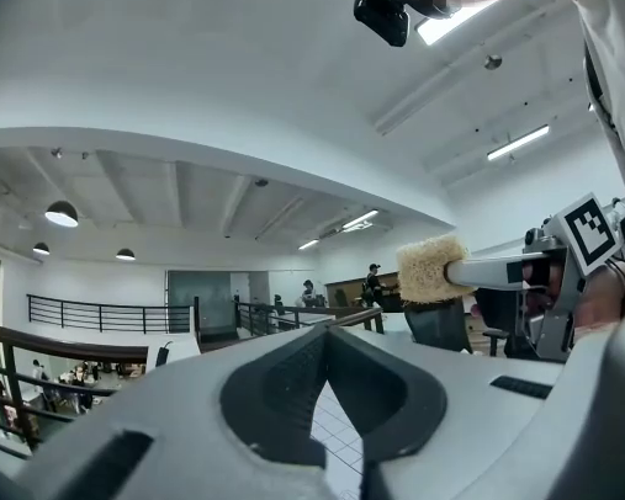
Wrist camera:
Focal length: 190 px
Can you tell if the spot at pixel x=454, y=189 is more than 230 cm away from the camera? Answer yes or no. yes
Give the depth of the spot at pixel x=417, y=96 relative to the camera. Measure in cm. approx. 182.0 cm
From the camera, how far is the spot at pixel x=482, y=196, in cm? approx. 326.3 cm
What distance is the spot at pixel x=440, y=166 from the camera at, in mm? approx. 3000 mm
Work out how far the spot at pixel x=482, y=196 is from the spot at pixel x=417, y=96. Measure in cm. approx. 308.4 cm
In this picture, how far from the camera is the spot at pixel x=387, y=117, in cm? approx. 221.1 cm
